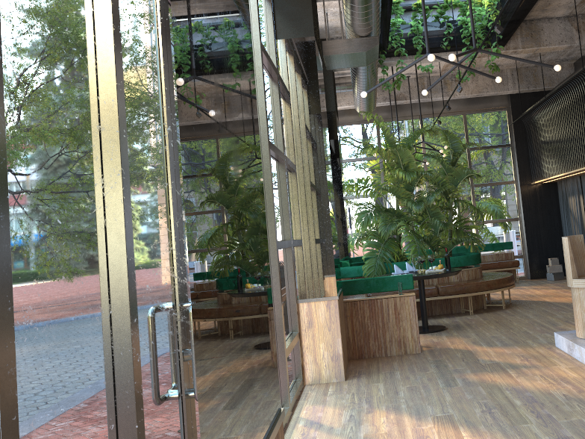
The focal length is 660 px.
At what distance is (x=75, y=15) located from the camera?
1376mm

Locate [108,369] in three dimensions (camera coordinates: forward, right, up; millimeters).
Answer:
(1353, -350, -286)

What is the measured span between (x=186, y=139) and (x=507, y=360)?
18.3 feet

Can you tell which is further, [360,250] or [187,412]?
[360,250]

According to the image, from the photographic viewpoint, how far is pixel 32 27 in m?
1.39

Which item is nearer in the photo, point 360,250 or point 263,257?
point 263,257

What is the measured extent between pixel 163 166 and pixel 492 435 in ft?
11.6

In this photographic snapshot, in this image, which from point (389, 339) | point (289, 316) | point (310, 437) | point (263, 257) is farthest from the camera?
point (389, 339)

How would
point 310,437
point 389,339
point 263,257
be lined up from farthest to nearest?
point 389,339 → point 310,437 → point 263,257

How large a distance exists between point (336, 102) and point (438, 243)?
2838 millimetres

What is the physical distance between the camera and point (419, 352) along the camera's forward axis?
7.14 meters

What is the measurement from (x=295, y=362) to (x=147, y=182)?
5.07 meters

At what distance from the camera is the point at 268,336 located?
7.27 feet

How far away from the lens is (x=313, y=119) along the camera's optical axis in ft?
20.7

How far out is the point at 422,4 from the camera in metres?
5.71

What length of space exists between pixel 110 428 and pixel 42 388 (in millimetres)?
154

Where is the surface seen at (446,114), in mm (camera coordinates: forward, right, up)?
(14204, 3379, 2302)

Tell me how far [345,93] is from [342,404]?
9230 mm

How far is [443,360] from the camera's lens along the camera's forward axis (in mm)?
6628

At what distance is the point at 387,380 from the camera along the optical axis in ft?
19.8

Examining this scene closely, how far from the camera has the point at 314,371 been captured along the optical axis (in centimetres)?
626

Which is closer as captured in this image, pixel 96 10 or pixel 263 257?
pixel 96 10

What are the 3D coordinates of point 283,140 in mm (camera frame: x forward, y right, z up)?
(6338, -80, 753)
